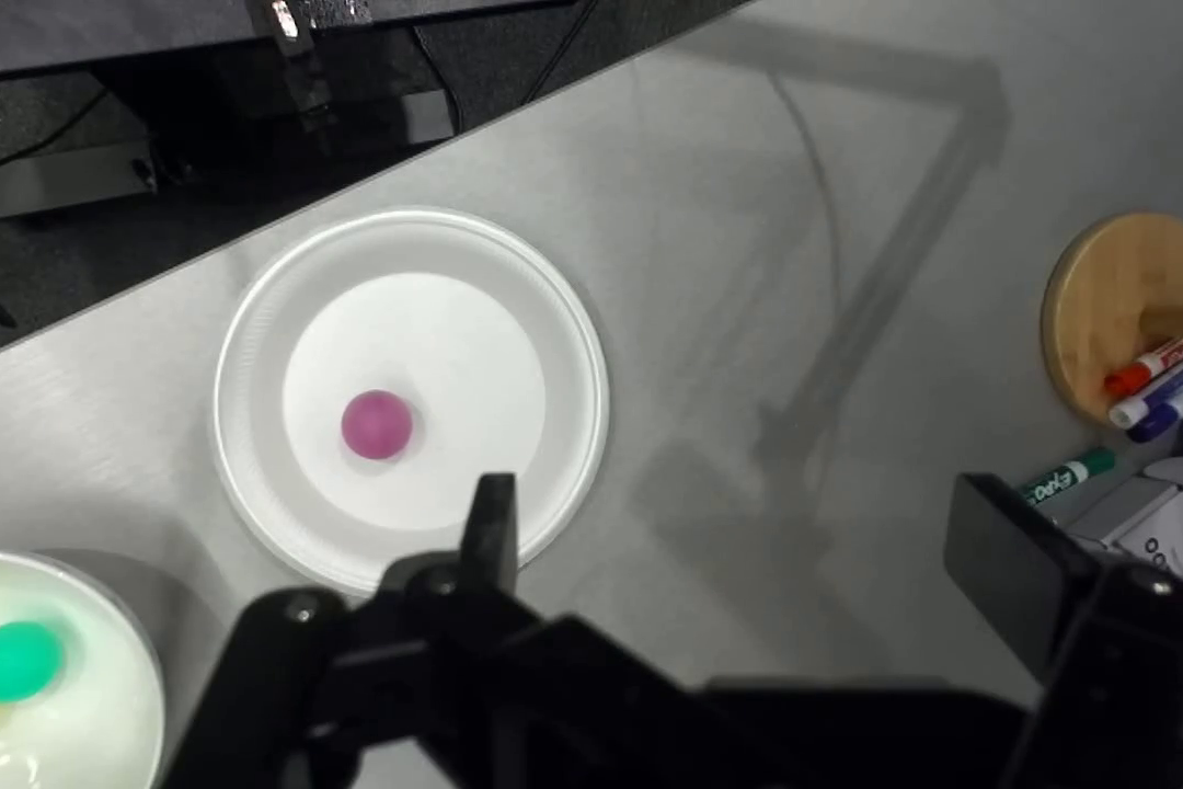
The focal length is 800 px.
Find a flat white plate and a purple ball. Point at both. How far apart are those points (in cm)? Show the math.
Flat white plate: pixel (483, 340), depth ≈ 48.0 cm
Purple ball: pixel (378, 423), depth ≈ 43.9 cm
Difference in the image plane ≈ 7.2 cm
Depth difference = 48.0 - 43.9 = 4.1 cm
Distance = √(difference in the image plane² + depth difference²) = √(7.2² + 4.1²) = 8.3 cm
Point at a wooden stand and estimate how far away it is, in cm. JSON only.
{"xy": [1129, 285], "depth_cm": 57.6}
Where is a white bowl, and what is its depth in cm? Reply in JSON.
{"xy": [106, 700], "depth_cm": 43.5}
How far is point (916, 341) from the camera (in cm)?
55.5
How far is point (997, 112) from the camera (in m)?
0.555
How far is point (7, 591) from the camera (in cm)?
42.1
